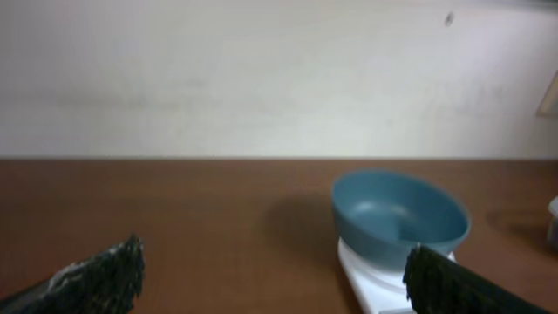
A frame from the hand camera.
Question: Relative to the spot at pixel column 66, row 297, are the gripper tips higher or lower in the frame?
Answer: higher

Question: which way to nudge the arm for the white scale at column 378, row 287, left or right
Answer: right

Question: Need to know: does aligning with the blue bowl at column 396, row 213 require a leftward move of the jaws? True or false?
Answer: false

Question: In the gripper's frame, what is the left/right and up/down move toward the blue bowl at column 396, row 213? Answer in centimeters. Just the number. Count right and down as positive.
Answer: [17.8, 19.4]

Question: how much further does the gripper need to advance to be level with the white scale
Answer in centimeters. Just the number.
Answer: 16.2

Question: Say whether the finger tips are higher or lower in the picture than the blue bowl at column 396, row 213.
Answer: lower

